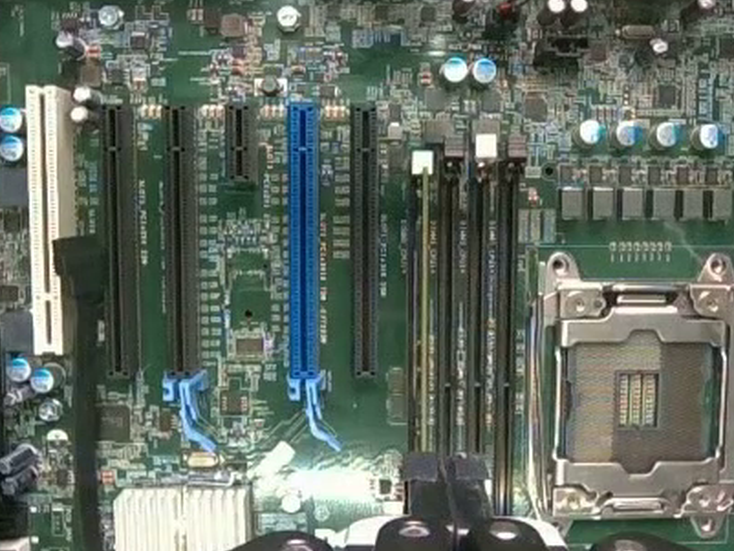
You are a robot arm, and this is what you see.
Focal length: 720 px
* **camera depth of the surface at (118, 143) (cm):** 23.7
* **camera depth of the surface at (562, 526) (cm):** 25.4
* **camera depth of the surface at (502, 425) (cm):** 25.1
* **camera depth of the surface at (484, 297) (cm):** 24.7
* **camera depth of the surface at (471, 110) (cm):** 24.2
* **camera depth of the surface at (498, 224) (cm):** 24.4
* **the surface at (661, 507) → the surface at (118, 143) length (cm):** 22.4
